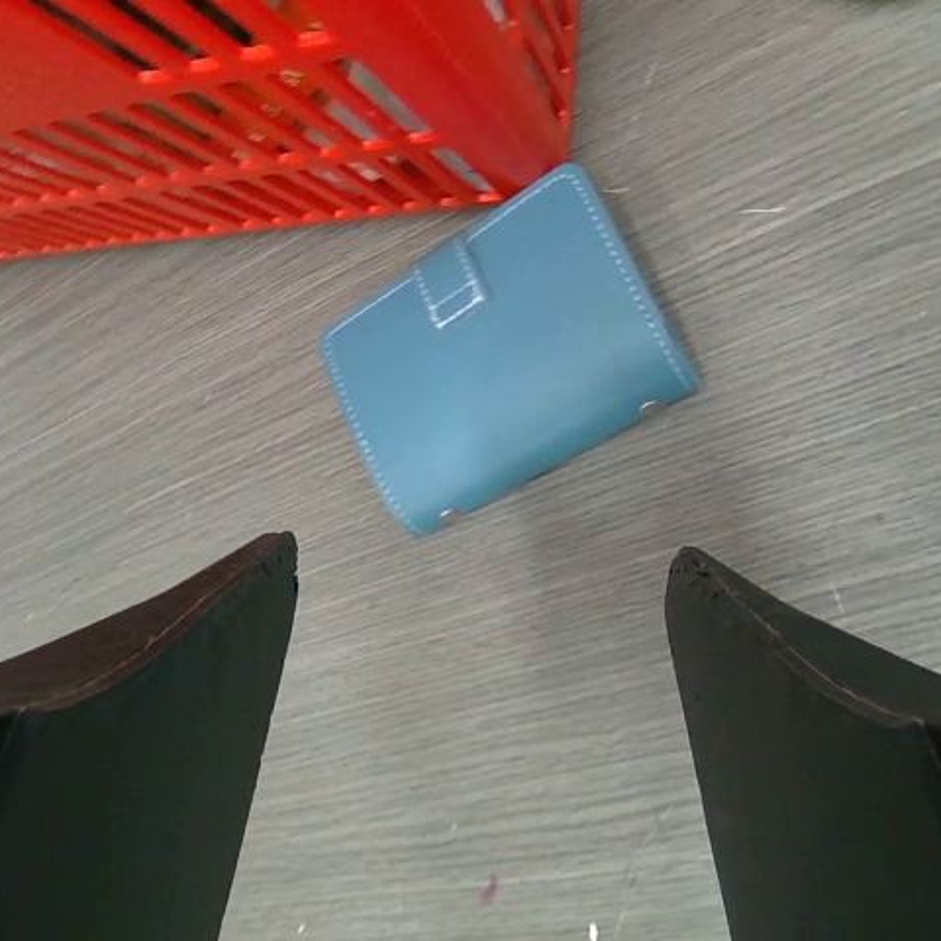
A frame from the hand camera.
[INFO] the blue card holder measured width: 0.102 m
